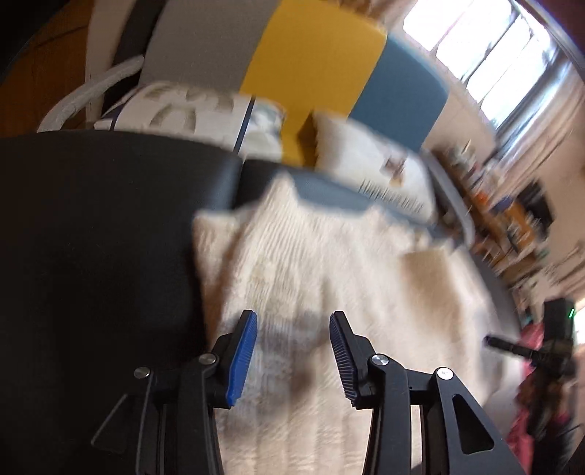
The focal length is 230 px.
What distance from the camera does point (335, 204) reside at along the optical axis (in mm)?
275

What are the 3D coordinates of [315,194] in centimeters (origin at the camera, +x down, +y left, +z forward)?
(-7.8, -3.0, 26.8)

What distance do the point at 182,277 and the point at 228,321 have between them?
0.065 metres

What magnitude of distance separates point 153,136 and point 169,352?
0.254 m

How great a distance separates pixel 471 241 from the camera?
1.887 feet

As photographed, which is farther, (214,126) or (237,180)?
(214,126)

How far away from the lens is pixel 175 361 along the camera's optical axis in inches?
4.88

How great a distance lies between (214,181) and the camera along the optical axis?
0.715 feet

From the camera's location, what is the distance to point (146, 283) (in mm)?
141

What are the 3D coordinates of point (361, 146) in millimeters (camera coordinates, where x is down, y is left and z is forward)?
(-330, -210, 589)

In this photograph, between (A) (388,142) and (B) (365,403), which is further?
(A) (388,142)

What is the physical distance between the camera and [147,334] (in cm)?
12.5

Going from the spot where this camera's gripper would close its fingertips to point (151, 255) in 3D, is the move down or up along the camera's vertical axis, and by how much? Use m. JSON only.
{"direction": "up", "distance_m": 0.036}

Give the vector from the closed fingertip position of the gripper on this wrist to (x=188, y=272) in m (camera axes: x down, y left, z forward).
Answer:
(-0.023, 0.078, 0.030)

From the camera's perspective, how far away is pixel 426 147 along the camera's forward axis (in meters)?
1.011

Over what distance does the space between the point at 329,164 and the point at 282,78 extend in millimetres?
329

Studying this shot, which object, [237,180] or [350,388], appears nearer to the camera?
[350,388]

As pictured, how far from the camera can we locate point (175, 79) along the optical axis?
46.9 cm

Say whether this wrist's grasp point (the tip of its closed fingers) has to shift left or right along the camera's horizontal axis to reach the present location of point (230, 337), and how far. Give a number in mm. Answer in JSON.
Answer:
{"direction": "left", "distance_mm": 26}

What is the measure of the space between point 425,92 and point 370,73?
0.252m

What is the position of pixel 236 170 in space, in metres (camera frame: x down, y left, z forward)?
(-0.101, 0.063, 0.243)

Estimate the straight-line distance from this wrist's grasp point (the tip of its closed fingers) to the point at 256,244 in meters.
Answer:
0.052

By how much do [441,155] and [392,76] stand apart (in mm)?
705

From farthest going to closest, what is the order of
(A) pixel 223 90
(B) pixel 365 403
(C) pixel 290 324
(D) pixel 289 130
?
(D) pixel 289 130
(A) pixel 223 90
(C) pixel 290 324
(B) pixel 365 403

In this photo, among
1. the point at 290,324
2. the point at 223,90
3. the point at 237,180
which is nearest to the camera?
the point at 290,324

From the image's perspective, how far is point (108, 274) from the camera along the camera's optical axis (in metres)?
0.129

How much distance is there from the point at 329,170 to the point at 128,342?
0.577 metres
